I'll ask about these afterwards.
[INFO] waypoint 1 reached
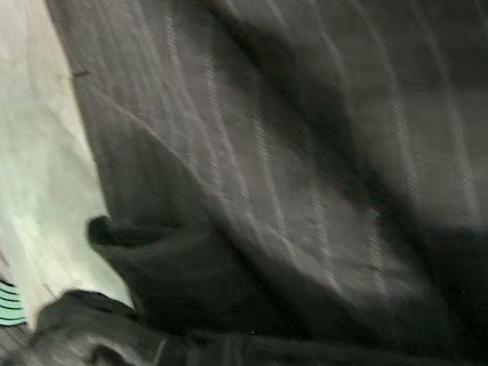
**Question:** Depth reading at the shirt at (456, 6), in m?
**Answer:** 0.084

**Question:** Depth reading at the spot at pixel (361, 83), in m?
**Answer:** 0.110

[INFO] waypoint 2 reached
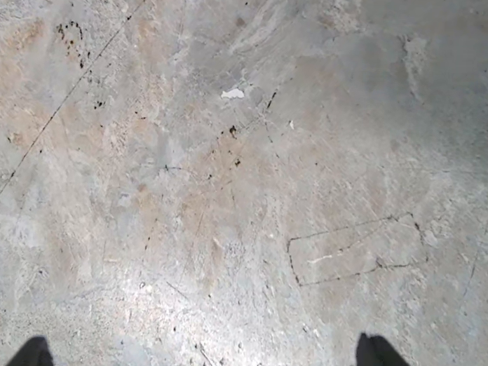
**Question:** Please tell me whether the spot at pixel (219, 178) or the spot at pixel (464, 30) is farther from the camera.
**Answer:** spot at pixel (219, 178)

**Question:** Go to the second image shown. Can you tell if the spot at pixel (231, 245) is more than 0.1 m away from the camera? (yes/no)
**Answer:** yes

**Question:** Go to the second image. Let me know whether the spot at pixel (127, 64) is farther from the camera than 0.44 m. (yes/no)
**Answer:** no

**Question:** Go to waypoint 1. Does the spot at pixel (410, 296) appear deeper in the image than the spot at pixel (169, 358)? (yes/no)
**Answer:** yes

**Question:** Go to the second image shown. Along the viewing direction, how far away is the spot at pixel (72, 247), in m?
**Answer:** 0.261

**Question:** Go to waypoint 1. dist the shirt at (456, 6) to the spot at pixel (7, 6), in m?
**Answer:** 0.305

